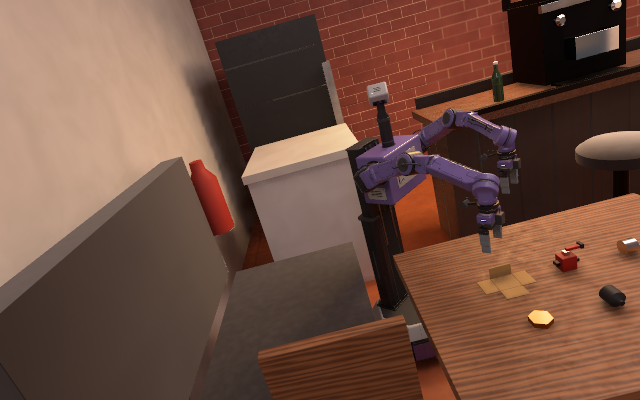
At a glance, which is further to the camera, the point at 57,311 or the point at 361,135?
the point at 361,135

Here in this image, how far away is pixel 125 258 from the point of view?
4.892 feet

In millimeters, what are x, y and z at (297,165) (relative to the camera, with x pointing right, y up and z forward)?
(-153, 234, 2705)

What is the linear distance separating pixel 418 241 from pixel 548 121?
1344mm

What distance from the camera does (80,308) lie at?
118.6cm

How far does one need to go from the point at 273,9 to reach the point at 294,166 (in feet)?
9.366

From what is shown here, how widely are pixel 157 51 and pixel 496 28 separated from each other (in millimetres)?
3986

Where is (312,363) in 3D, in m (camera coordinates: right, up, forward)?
(-0.022, -0.476, 1.160)

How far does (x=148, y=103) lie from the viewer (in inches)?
104.96

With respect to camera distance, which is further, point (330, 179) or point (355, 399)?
point (330, 179)

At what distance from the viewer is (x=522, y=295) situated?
4.413 feet

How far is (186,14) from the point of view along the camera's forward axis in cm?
430.2

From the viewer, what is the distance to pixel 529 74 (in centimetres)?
291.6

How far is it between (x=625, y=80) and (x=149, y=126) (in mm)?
3103

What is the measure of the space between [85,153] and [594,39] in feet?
9.961

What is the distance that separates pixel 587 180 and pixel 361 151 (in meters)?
1.940

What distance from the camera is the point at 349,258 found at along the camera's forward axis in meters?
2.414

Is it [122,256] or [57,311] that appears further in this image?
[122,256]

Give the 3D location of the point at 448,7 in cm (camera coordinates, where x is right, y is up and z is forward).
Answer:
(154.3, 231.2, 478.1)

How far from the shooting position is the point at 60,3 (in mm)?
1937

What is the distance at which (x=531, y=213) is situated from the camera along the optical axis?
9.651 feet

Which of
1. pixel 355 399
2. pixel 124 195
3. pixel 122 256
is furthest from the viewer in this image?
pixel 124 195

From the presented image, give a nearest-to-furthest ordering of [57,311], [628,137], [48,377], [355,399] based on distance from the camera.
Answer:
[48,377]
[57,311]
[355,399]
[628,137]
